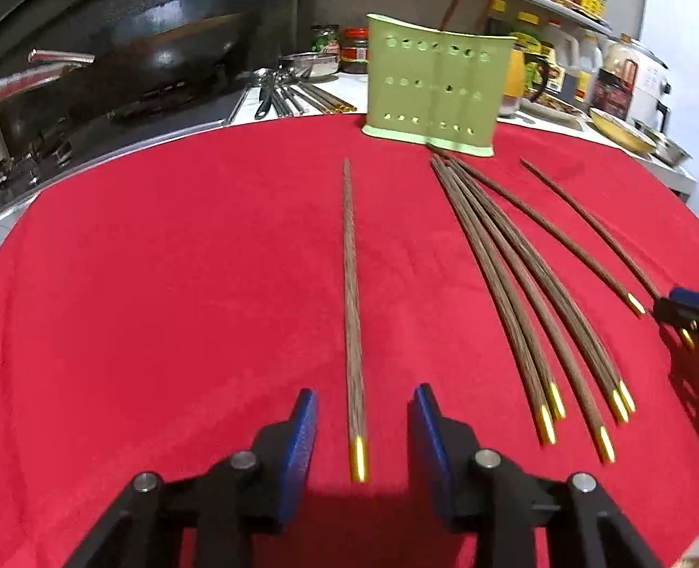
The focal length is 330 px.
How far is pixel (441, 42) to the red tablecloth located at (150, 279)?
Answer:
Approx. 0.305 meters.
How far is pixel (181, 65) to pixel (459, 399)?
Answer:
Approx. 0.578 meters.
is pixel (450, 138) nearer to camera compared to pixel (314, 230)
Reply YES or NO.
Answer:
NO.
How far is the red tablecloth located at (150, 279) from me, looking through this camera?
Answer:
Approx. 0.181 meters.
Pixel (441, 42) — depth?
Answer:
Approx. 0.236 meters.
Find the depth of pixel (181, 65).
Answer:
Approx. 0.394 meters.
